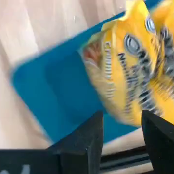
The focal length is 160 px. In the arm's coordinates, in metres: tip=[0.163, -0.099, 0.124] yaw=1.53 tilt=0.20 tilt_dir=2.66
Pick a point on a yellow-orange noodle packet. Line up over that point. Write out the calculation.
Yellow-orange noodle packet: pixel (150, 63)
Spot straight below the gripper: (116, 99)
Offset right in the picture: about 0.030 m
Offset up in the picture: about 0.035 m
Picture right, in the arm's axes = (cos(yaw), sin(yaw)) = (cos(1.53), sin(1.53)) = (0.041, 0.999)
Picture up, in the arm's axes = (-sin(yaw), cos(yaw)) = (-0.999, 0.041)
Move = offset right * picture right + offset up * picture up = 0.030 * (0.041, 0.999) + 0.035 * (-0.999, 0.041) = (-0.034, 0.031) m
Target = tip + move = (0.163, -0.099) + (-0.034, 0.031) = (0.129, -0.068) m
Distance to move = sqrt((-0.034)^2 + 0.031^2) = 0.046 m
Lined up to begin with (within 0.02 m)? 0.046 >= 0.02, so no
